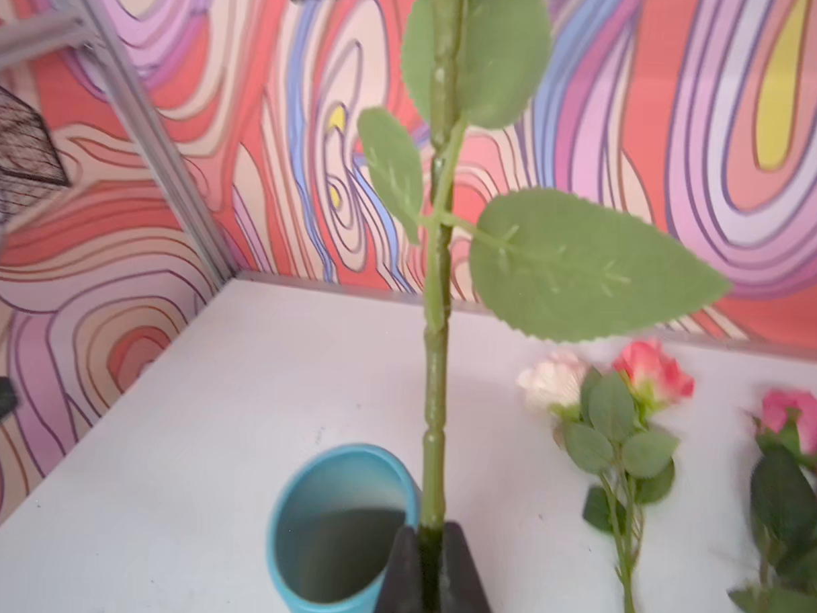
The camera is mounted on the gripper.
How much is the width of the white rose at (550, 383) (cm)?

6.0 centimeters

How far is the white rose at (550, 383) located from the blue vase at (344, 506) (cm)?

26.2 centimeters

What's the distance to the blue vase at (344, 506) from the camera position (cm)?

23.3 centimeters

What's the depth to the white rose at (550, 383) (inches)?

17.2 inches

